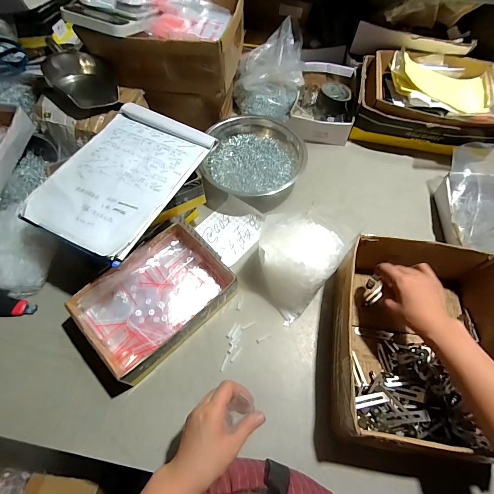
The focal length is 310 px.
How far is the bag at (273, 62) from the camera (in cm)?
84.0
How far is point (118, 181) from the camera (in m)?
0.563
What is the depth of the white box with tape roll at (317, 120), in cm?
85.7
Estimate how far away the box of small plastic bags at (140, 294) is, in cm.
58.2
